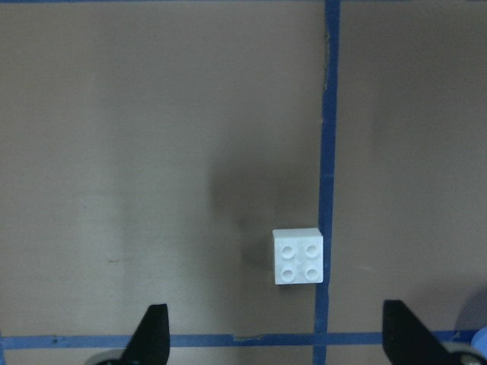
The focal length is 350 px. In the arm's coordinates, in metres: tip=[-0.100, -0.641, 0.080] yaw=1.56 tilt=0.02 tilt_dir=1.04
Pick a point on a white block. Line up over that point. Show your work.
White block: pixel (298, 247)
Where the gripper would land: (262, 249)
Error right in the picture ~ 0.023 m
Error up in the picture ~ 0.007 m
Picture right, in the arm's axes = (cos(yaw), sin(yaw)) = (cos(1.56), sin(1.56)) = (0.011, 1.000)
Picture up, in the arm's axes = (-sin(yaw), cos(yaw)) = (-1.000, 0.011)
Move = error right * picture right + error up * picture up = 0.023 * (0.011, 1.000) + 0.007 * (-1.000, 0.011) = (-0.007, 0.023) m
Goal = tip + move = (-0.100, -0.641) + (-0.007, 0.023) = (-0.107, -0.618) m
Distance to move = sqrt((-0.007)**2 + 0.023**2) = 0.024 m
Already lined up (within 0.02 m)? 0.024 >= 0.02, so no
